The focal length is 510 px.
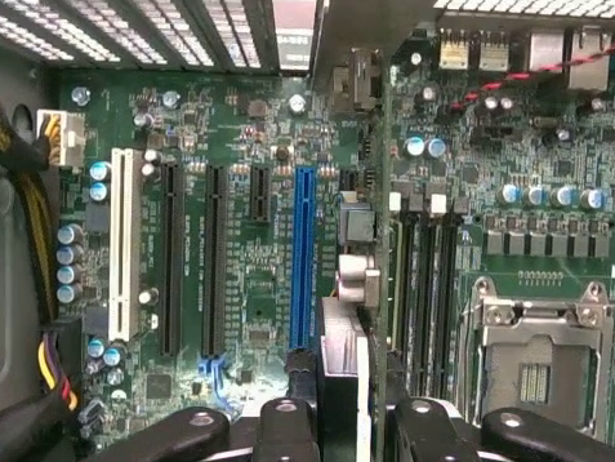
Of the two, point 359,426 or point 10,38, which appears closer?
point 359,426

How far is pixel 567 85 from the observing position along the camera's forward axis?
0.210 m

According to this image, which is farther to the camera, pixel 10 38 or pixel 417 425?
pixel 10 38

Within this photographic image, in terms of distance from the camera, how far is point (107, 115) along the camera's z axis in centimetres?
23.4

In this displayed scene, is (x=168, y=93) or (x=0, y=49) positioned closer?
(x=0, y=49)

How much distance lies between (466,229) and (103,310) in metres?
0.175

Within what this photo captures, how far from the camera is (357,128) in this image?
0.237 m

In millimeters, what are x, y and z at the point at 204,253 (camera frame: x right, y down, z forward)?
(-48, 11, 238)

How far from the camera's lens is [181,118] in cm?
23.6

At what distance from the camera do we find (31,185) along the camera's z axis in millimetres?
211

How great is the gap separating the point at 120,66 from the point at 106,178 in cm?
5.2

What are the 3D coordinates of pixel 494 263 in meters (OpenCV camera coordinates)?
(0.090, 0.016, 0.243)

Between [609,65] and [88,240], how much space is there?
0.835 ft

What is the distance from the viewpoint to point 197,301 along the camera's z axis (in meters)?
0.241

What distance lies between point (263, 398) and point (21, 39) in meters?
0.184

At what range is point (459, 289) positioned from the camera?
9.60 inches

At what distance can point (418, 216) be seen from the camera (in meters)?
0.230

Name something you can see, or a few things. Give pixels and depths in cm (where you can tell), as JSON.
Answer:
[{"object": "green motherboard", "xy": [250, 164], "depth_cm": 23.8}, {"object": "cable bundles", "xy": [31, 200]}, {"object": "processor socket", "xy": [540, 358], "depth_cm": 24.5}, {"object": "gpu", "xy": [344, 381], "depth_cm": 12.0}]
